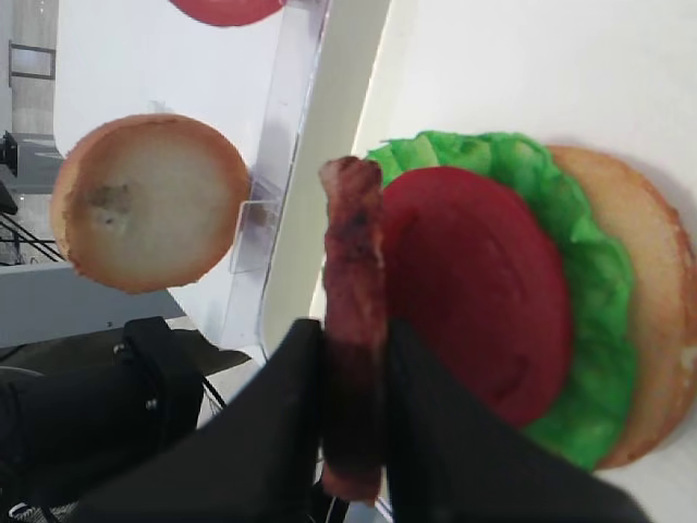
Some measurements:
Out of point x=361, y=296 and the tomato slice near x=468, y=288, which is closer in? That would be point x=361, y=296.
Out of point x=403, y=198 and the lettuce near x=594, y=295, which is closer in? That would be the lettuce near x=594, y=295.
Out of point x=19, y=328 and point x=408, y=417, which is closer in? That would be point x=408, y=417.
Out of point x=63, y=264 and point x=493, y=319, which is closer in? That would be point x=493, y=319.
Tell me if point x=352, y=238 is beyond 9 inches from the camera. No
